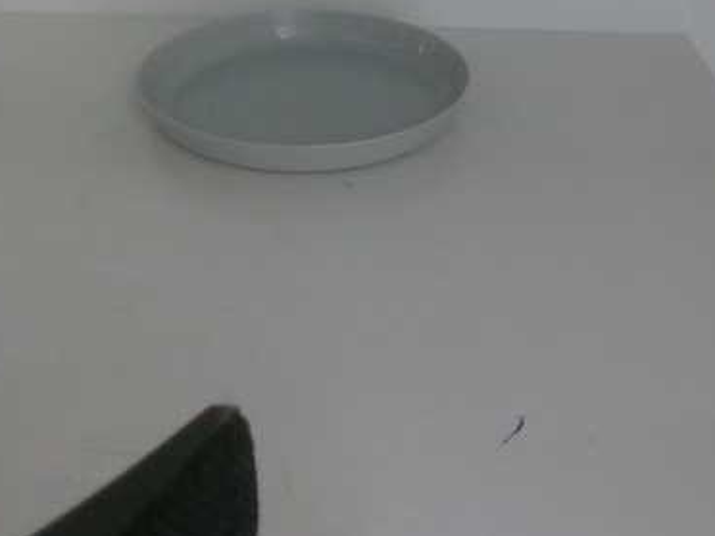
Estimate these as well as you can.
Question: What's the forward offset of the grey bowl near <293, 91> from the fingertips along the tool axis? Give it in inches.
Answer: 16.5 inches.

Question: Do I correct left or right to get aligned with the grey bowl near <293, 91>?
Answer: Left.

